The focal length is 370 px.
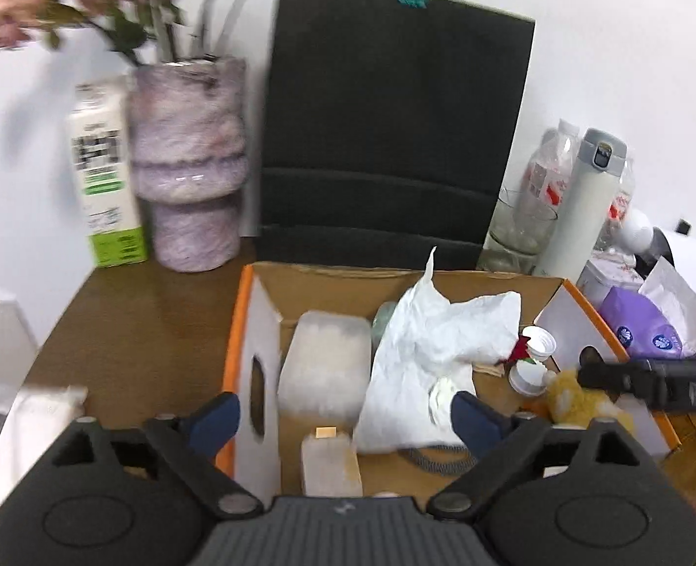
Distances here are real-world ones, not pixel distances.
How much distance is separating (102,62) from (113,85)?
0.104 metres

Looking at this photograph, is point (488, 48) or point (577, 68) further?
point (577, 68)

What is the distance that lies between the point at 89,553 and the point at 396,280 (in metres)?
0.310

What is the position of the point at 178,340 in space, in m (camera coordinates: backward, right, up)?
(-0.320, -0.162, -0.052)

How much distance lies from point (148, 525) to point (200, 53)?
14.02 inches

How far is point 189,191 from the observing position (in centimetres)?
33.8

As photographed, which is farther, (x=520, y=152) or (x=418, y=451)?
(x=520, y=152)

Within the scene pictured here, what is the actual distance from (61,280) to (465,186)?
671mm

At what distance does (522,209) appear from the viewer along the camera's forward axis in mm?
488

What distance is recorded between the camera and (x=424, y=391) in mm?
267

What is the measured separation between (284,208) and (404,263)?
0.491ft

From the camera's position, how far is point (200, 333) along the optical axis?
331mm

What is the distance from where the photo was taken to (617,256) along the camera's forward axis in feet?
1.487

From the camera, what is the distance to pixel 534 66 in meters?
0.386

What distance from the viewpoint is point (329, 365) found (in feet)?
0.867

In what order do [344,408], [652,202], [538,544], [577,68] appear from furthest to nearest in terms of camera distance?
[652,202] > [577,68] > [344,408] > [538,544]

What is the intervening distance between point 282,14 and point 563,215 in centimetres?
39.1

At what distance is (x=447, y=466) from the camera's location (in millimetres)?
240

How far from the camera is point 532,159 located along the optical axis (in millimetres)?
466

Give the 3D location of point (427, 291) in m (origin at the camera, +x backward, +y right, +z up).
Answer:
(-0.281, 0.061, -0.006)

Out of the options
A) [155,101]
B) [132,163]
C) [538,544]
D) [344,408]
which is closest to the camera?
[538,544]

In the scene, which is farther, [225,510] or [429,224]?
[429,224]

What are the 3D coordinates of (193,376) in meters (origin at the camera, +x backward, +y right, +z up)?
(-0.288, -0.133, -0.078)
